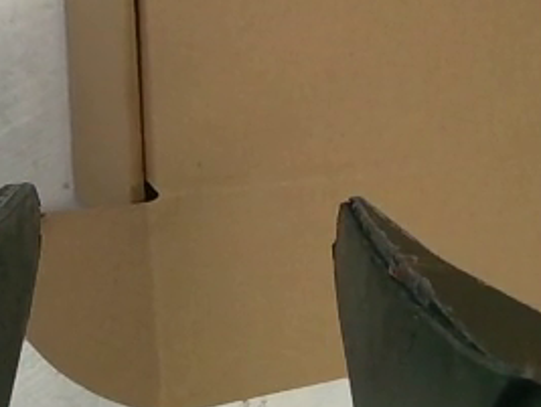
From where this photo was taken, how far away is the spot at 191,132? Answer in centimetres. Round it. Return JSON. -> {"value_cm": 22}
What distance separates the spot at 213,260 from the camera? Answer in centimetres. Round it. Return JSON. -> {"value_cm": 22}
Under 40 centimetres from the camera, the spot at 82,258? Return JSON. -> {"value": true}
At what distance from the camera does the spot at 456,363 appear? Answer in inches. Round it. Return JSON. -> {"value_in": 3}
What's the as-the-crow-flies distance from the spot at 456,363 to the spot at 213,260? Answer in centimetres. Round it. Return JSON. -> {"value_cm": 15}
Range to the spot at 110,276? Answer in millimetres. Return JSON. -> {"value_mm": 228}
